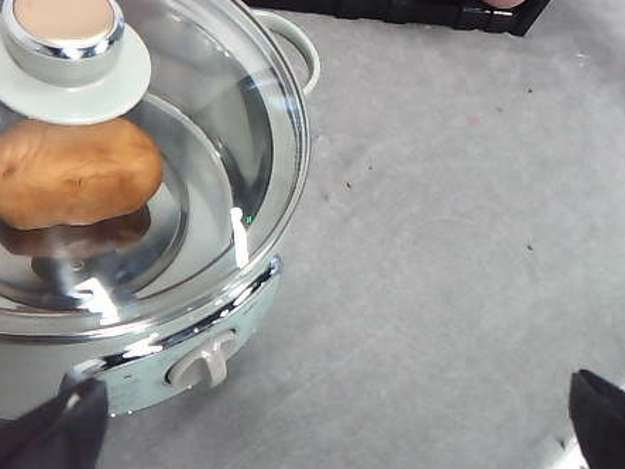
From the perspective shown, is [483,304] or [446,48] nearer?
[483,304]

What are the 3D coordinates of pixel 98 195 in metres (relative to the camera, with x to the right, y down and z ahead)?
(-0.116, -0.021, 0.357)

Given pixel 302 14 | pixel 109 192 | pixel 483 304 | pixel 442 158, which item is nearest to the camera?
pixel 109 192

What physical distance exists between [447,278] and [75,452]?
43.1 cm

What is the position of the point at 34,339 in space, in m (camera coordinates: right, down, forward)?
(-0.109, 0.042, 0.261)

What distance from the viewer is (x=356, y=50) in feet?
1.969

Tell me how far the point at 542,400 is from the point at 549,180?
217 mm

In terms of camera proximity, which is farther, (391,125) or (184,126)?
(391,125)

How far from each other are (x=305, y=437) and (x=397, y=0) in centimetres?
41.9

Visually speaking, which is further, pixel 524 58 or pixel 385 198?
pixel 524 58

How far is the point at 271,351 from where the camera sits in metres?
0.432

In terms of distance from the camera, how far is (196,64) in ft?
1.343

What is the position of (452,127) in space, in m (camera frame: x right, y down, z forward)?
(0.129, -0.098, 0.585)

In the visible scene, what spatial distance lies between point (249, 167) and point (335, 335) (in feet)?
0.441

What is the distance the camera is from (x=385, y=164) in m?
0.541

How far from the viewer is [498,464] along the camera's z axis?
0.436 meters

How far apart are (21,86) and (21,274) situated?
0.462ft

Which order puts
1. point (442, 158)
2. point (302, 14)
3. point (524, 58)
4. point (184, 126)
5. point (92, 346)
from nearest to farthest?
point (92, 346)
point (184, 126)
point (442, 158)
point (302, 14)
point (524, 58)

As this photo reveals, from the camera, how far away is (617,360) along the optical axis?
508mm

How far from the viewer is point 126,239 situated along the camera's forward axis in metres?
0.409

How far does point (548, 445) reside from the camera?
454 mm

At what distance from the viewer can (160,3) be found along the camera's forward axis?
387mm

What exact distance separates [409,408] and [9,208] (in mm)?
277
